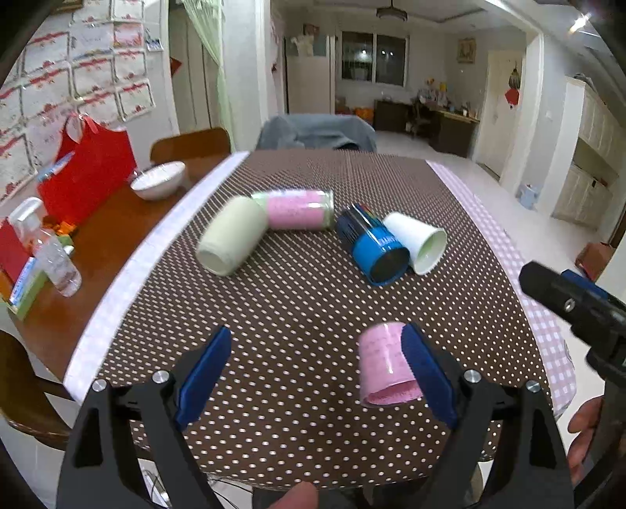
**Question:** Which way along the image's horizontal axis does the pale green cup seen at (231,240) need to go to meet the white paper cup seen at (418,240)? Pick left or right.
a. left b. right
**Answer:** b.

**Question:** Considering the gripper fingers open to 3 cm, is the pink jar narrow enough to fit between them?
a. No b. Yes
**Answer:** a.

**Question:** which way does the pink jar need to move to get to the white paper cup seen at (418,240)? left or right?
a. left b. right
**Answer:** b.

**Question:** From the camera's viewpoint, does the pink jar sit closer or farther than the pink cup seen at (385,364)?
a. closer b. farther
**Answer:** b.

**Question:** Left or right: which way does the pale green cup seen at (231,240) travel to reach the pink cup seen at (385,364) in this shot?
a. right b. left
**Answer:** a.

